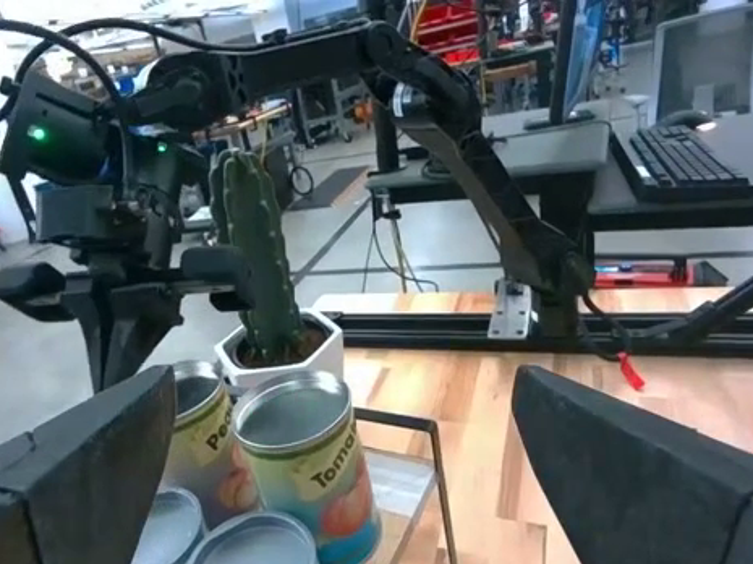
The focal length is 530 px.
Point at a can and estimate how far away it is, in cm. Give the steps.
Location: (297, 422)
Edge pixels: (258, 487), (365, 462)
Size in pixels = sqrt((365 - 258)**2 + (487 - 462)**2) = 110 px
Real size ~ 5.9 cm
Distance = focal length * real size / size in pixels = 530 * 5.9 / 110 = 28.4 cm
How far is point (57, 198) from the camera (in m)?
0.33
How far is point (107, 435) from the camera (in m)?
0.08
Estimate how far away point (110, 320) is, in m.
0.36
